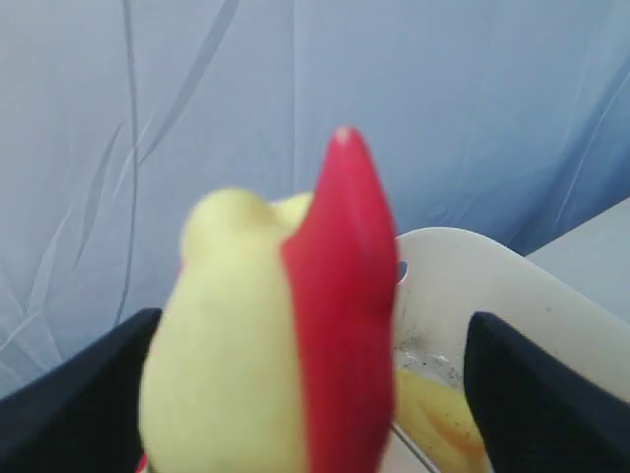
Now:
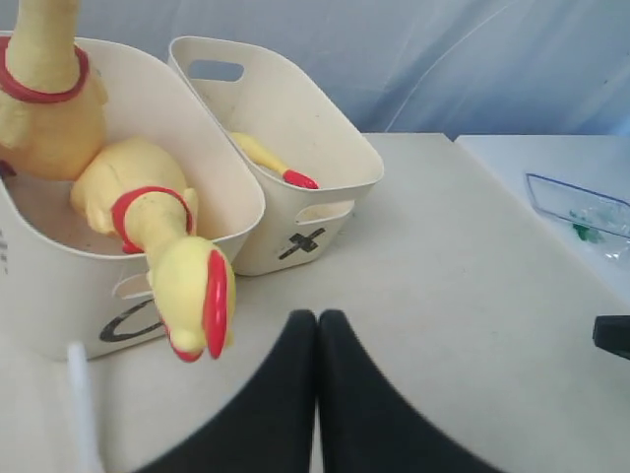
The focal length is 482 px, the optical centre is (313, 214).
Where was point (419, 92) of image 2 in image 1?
[603, 140]
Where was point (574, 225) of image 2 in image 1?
out of view
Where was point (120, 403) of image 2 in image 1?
out of view
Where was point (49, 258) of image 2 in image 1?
out of view
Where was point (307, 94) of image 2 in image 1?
[517, 276]
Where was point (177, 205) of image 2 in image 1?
out of view
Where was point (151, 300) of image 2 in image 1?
out of view
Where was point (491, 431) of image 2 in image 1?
out of view
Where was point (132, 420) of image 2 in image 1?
out of view
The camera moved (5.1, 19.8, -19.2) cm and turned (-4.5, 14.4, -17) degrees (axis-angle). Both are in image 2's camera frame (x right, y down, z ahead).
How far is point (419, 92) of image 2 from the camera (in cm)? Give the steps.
In image 1: (603, 140)
Lens distortion: small
With the camera's turn undone = (603, 140) rotated by (4.5, -14.4, 17) degrees = (473, 174)
Parallax in y = 174 - 92 = 82 px
Pixels from centre = 174 - 214 = -40 px
Depth = (focal length * move down - pixels from centre * move ahead) / parallax = (482 * 19.8 - (-40) * (-19.2)) / 82 = (9543.6 - 768) / 82 = 8775.6 / 82 = 107.0 cm
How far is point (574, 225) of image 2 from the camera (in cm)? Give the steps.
In image 1: out of view, so can't triangulate
Estimated depth: about 97.4 cm
